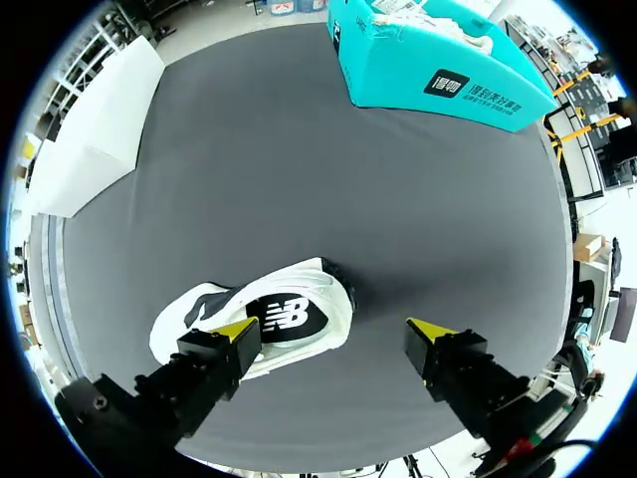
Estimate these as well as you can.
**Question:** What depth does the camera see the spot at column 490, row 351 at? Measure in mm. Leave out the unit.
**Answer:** 274

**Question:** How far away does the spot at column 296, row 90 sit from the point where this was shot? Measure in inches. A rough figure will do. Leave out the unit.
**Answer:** 10

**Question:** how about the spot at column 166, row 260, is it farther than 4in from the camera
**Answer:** yes

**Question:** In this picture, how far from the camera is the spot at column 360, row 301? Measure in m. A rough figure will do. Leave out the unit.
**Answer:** 0.26

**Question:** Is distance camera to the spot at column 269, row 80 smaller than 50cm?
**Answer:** yes

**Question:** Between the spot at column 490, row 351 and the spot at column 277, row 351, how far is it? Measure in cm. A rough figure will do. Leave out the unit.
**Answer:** 38

